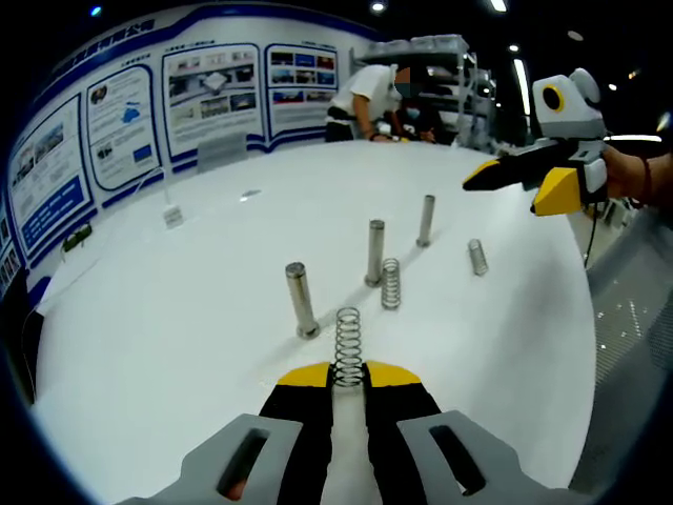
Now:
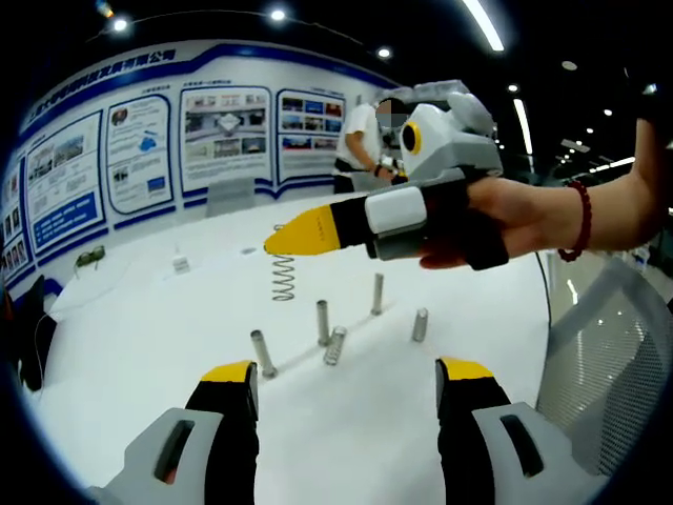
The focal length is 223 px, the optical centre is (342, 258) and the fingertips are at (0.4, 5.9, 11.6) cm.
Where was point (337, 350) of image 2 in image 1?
[394, 289]
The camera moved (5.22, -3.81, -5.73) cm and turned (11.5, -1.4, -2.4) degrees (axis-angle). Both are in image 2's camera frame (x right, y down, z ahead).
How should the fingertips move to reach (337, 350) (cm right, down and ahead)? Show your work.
Same point in image 1: (394, 289)
Lens distortion: small
Without the rotation = (394, 289) rotated by (-11.5, 1.4, 2.4) degrees = (400, 339)
Parallax in x = 400 - 337 = 63 px
Pixels from centre = 400 - 342 = 58 px
Depth = (focal length * move right - pixels from centre * move ahead) / parallax = (223 * 5.22 - 58 * (-5.73)) / 63 = (1164.06 - (-332.34)) / 63 = 1496.4 / 63 = 23.8 cm
Right of the camera ≈ -0.6 cm
Down from the camera ≈ 10.5 cm
Offset = (right, down, depth) - fingertips = (-0.6, 10.5, 23.8) - (0.4, 5.9, 11.6) = (-1.0, 4.6, 12.2) cm
If I closed now, would that point be between the fingertips? no
